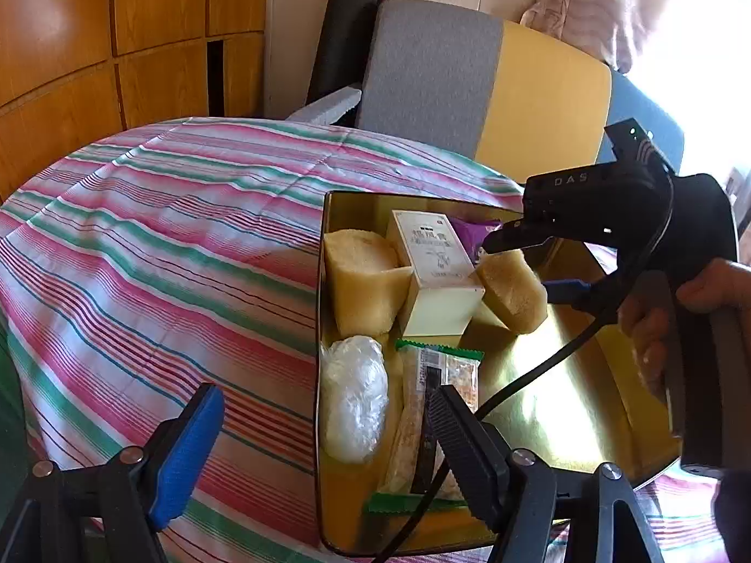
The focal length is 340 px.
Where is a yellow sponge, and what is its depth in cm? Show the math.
Location: (364, 286)
Endpoints: (329, 286), (412, 278)
Size in pixels = √((412 − 329)² + (286 − 278)²) = 83 px
Physical size ≈ 5.5 cm
Depth = focal length × physical size / size in pixels = 340 × 5.5 / 83 = 22.5 cm
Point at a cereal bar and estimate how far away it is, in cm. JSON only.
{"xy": [408, 424], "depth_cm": 16.5}
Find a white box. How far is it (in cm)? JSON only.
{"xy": [434, 269], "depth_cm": 21.9}
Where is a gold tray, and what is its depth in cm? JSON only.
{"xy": [573, 416], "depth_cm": 19.5}
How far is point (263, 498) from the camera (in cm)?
15.7
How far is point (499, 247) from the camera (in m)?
0.21
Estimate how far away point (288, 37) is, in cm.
102.9
